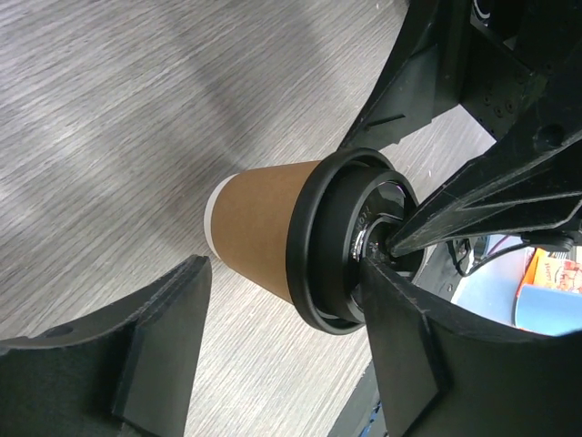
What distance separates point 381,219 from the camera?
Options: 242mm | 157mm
157mm
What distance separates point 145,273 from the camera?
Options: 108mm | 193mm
193mm
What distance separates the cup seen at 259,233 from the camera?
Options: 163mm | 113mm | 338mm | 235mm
163mm
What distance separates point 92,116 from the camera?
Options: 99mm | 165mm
165mm
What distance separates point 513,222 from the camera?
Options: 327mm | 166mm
166mm
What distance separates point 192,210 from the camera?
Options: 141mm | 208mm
208mm
